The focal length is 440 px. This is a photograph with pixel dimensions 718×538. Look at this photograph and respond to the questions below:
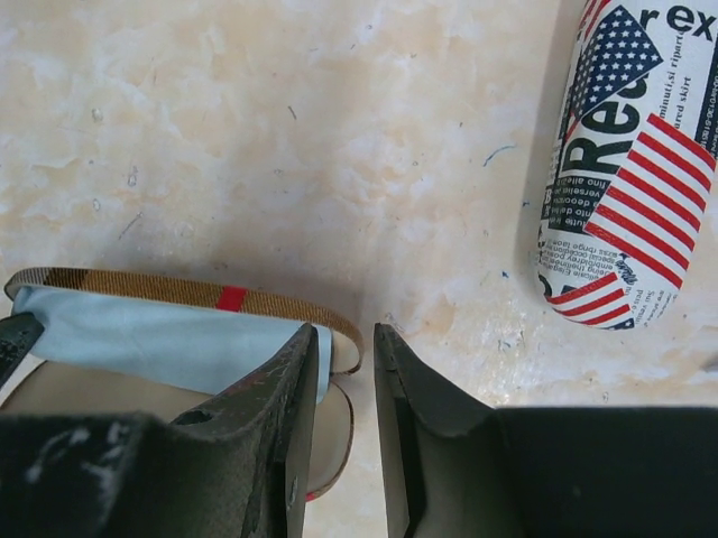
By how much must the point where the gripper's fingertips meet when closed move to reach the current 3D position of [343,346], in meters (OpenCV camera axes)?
(-0.003, 0.013, 0.047)

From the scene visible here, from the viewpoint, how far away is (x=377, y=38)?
0.705 ft

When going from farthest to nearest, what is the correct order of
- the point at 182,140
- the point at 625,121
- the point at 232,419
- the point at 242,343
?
the point at 182,140, the point at 242,343, the point at 625,121, the point at 232,419

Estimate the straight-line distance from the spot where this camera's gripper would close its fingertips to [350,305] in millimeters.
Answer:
72

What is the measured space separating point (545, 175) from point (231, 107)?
160 mm

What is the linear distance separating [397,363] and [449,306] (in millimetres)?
117

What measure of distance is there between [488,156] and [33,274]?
0.208 m

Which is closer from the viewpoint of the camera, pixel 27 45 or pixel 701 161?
pixel 701 161

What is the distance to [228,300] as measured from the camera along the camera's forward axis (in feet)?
0.567

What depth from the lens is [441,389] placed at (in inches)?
3.53

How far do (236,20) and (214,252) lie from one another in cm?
11.8

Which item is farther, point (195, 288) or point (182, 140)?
point (182, 140)

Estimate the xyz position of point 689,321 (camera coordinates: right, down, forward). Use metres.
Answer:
(0.157, 0.023, 0.206)

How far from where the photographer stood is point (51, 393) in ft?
0.675

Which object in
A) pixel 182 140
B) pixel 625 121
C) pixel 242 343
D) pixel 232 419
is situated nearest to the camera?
pixel 232 419

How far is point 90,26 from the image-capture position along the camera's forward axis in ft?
0.749

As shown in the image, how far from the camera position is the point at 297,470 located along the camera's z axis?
98 mm

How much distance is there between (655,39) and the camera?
167mm

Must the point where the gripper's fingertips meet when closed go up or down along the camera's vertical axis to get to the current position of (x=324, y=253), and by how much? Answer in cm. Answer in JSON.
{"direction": "up", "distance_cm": 3.0}

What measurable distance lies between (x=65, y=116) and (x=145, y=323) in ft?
0.422

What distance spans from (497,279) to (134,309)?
16.6 centimetres

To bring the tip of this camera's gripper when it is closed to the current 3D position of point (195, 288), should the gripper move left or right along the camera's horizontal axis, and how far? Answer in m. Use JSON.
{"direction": "left", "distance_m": 0.062}

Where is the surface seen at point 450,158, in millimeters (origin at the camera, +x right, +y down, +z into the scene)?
(45, -56, 214)

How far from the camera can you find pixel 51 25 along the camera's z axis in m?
0.230

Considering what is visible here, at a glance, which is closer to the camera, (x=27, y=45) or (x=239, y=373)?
(x=239, y=373)

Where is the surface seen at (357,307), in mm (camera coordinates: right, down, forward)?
(-1, 18, 221)

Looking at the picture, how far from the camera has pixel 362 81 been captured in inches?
8.52
